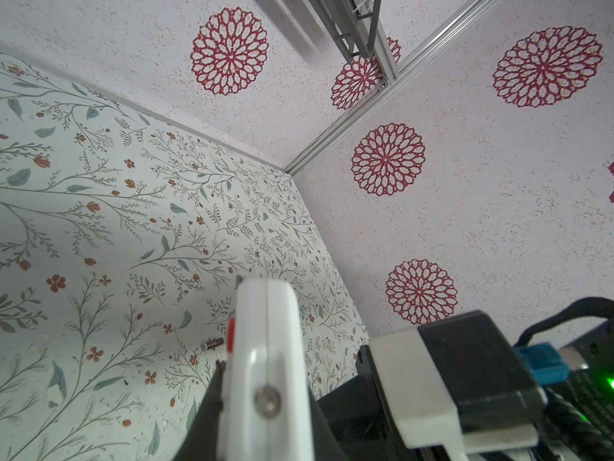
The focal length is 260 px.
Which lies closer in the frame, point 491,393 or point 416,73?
point 491,393

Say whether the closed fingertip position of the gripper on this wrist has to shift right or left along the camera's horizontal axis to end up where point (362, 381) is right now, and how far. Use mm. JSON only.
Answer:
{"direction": "right", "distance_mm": 51}

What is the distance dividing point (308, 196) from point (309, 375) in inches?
23.82

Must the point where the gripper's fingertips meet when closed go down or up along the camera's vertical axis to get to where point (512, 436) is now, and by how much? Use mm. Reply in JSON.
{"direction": "down", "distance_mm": 18}

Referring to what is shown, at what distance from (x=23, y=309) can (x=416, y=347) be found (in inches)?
12.32

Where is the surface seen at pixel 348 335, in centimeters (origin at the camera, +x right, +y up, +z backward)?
(9.6, -24.6, -68.0)

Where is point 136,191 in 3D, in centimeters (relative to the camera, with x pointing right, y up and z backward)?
(-26.2, 5.6, -35.5)

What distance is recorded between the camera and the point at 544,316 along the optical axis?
0.681 m

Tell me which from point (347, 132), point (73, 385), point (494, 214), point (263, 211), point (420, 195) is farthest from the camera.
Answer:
point (347, 132)

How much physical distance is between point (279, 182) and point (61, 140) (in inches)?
22.74

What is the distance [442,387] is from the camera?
10.0 centimetres

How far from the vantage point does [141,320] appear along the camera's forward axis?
27.8 cm

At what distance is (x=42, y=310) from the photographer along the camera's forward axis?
0.206 metres

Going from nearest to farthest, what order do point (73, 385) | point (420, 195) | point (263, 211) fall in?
point (73, 385) → point (263, 211) → point (420, 195)

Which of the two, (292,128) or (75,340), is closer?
(75,340)

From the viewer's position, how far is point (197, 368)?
12.19 inches

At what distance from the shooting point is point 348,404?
0.163m

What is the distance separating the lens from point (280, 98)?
2.245 feet

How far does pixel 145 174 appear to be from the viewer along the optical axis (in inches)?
15.24

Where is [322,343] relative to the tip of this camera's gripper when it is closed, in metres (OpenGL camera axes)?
(0.046, -0.176, -0.476)

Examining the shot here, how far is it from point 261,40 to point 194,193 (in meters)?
0.336

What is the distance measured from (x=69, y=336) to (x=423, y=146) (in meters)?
0.865

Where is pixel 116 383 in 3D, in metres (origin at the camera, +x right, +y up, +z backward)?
(-0.191, -0.145, -0.231)

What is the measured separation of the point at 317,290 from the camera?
2.185 ft

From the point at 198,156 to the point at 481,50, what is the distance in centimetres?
75.7

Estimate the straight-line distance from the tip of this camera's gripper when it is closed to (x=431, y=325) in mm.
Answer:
71

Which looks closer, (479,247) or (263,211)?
(263,211)
